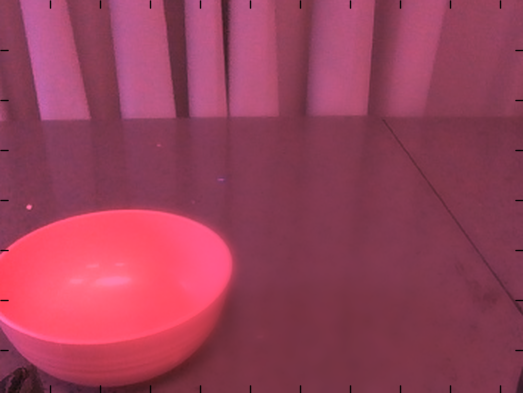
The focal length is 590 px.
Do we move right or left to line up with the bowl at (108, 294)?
Left.
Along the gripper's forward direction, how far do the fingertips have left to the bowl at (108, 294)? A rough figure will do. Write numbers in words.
Two hundred fifty millimetres.
